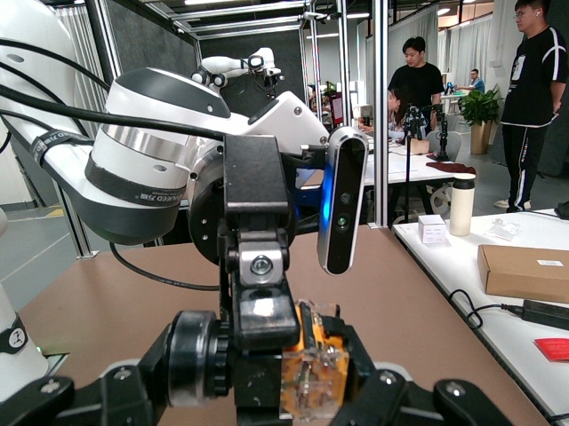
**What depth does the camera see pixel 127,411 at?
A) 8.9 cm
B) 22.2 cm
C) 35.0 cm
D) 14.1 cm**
A

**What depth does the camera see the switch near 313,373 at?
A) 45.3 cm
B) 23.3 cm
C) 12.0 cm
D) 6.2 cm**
C

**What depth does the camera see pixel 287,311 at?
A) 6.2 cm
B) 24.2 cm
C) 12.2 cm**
C

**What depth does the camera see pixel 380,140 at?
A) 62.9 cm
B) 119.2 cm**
B

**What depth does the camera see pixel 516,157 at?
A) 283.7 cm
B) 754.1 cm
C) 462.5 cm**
A

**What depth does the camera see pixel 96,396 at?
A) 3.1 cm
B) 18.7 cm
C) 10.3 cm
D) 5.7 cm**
C

